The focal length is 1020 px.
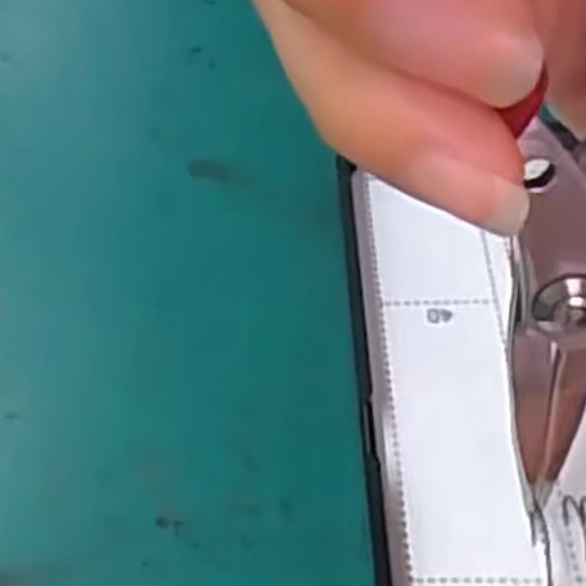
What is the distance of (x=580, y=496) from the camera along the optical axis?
0.16m

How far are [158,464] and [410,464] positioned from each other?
0.136 feet

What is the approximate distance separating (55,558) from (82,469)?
1.6 cm

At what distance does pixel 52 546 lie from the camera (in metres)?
0.16

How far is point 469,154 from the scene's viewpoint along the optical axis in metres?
0.10

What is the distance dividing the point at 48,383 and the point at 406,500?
0.07 metres

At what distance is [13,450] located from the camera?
172 millimetres

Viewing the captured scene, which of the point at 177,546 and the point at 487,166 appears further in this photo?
the point at 177,546

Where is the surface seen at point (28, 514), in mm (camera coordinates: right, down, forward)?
(-43, 36, 164)

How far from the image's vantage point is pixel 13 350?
184 mm

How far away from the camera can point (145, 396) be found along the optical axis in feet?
0.59

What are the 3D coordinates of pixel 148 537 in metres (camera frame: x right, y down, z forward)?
(-0.023, 0.039, 0.163)

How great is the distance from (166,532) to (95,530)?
0.037 feet

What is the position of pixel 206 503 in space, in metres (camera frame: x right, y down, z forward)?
(-0.014, 0.034, 0.168)

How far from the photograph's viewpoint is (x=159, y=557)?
16.1 centimetres

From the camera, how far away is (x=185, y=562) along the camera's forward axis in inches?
6.35

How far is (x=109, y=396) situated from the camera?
18.0 centimetres
